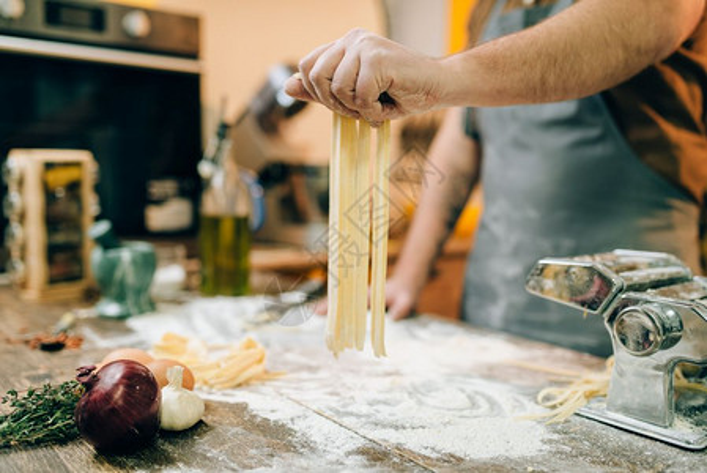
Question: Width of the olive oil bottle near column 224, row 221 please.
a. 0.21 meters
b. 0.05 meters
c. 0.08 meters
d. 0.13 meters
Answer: c.

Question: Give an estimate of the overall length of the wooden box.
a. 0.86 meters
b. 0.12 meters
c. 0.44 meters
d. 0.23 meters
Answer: d.

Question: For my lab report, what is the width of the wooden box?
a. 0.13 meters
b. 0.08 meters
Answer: a.

